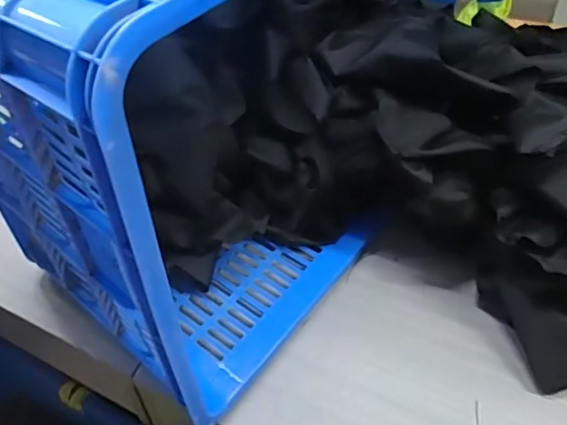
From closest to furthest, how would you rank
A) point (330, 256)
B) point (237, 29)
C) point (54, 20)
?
point (54, 20), point (237, 29), point (330, 256)

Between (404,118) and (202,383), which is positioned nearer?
(202,383)

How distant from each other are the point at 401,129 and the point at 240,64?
0.19 meters

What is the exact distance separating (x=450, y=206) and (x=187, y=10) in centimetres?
37.7

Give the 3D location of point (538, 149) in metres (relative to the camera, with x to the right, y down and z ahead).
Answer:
(0.231, -0.061, 0.508)

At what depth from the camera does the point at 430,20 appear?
58.5 cm

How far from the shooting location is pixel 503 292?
569 mm

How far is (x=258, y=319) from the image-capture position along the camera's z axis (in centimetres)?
58.2

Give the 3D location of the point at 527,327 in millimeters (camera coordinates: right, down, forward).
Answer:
(233, 108, 554)

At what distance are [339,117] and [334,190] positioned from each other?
93 mm

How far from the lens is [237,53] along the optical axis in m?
0.58

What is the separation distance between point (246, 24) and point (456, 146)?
0.860 feet

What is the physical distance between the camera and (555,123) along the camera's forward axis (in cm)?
51.2

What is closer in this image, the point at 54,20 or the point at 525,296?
the point at 54,20

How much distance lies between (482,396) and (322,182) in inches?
10.23

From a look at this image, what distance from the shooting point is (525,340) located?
55.6 cm

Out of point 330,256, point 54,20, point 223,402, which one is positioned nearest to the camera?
point 54,20

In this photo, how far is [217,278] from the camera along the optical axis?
0.62m

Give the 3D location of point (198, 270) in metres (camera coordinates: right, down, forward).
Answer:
(-0.098, 0.064, 0.590)

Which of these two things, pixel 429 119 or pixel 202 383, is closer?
pixel 202 383

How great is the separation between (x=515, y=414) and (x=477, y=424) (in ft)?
0.13

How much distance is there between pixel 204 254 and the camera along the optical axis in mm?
595

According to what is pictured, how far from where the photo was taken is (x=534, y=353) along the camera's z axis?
0.55m
